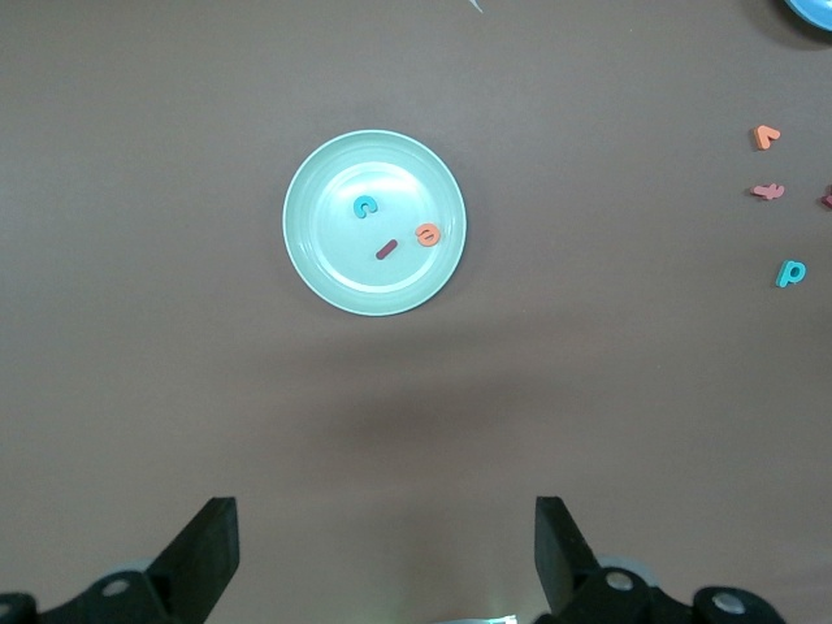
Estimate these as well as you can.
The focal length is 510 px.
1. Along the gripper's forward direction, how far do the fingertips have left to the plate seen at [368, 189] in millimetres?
Measured along the approach axis, the fingertips are short of the plate seen at [368, 189] by 407 millimeters.
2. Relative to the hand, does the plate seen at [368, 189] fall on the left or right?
With respect to the fingers, the plate seen at [368, 189] is located on the left.
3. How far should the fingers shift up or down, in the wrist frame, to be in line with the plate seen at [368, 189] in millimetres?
In the wrist view, the vertical jog that puts the tool tip in line with the plate seen at [368, 189] is 169 millimeters up.
